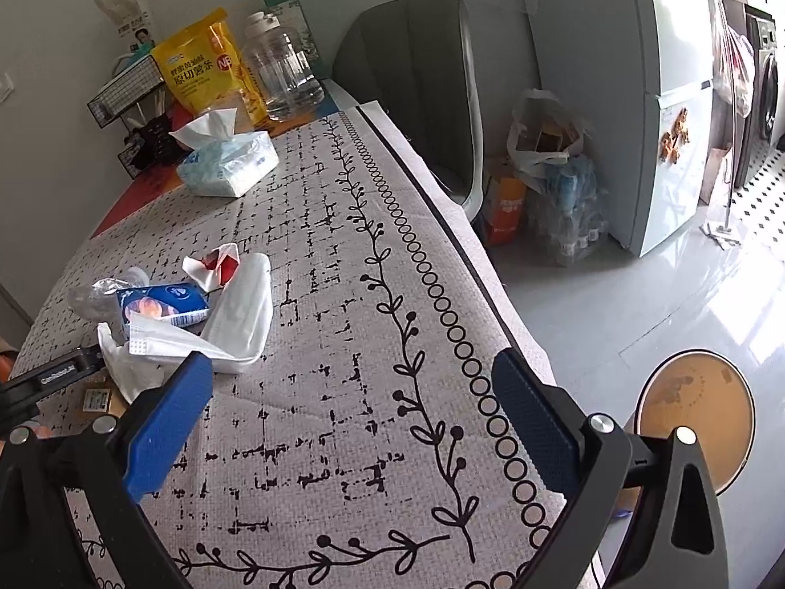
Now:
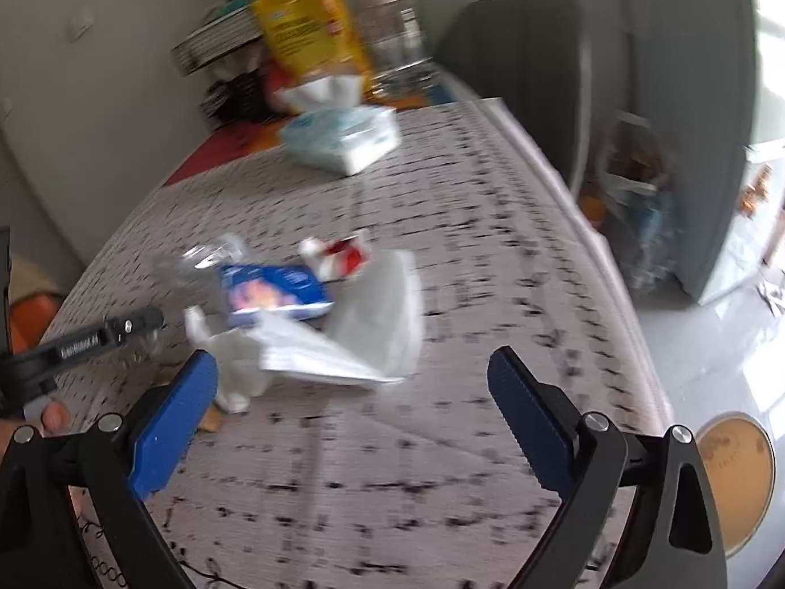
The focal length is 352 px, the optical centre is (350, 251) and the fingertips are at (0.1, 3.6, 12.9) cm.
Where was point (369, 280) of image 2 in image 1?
[234, 283]
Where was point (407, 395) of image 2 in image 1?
[263, 374]
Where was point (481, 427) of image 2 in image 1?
[325, 392]
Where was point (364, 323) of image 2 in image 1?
[228, 319]
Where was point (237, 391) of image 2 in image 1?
[136, 388]
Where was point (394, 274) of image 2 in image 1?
[254, 274]
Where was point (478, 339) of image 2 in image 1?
[326, 316]
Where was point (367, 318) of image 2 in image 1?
[231, 314]
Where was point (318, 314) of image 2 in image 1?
[199, 319]
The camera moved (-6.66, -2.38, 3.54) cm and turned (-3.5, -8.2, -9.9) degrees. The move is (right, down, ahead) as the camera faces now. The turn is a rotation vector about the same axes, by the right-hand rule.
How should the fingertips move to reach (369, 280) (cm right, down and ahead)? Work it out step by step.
Same point in image 1: (234, 283)
Lens distortion: small
Corrected for the turn = (234, 283) rotated by (3.5, 8.2, 9.9) degrees = (286, 245)
Parallax in x = 286 - 369 = -83 px
Pixels from centre = 286 - 350 = -64 px
Depth = (focal length * move right - pixels from centre * move ahead) / parallax = (352 * (-6.66) - (-64) * 3.54) / (-83) = (-2344.32 - (-226.56)) / (-83) = -2117.76 / (-83) = 25.5 cm
Right of the camera = (x - centre x) * depth / focal length = (369 - 350) * 25.5 / 352 = 1.4 cm
Down from the camera = (y - centre y) * depth / focal length = (280 - 251) * 25.5 / 352 = 2.1 cm
Offset = (right, down, depth) - fingertips = (1.4, 2.1, 25.5) - (0.1, 3.6, 12.9) = (1.3, -1.5, 12.6) cm
Would closing now pinch that exact spot? no
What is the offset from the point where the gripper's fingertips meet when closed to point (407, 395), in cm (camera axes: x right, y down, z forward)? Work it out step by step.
Same point in image 1: (263, 374)
Lens distortion: too large to triangulate
Estimated depth ~ 18.2 cm
Right of the camera ~ 3.2 cm
Down from the camera ~ 8.0 cm
Offset = (right, down, depth) - fingertips = (3.2, 8.0, 18.2) - (0.1, 3.6, 12.9) = (3.1, 4.4, 5.3) cm
Would closing now pinch that exact spot? no
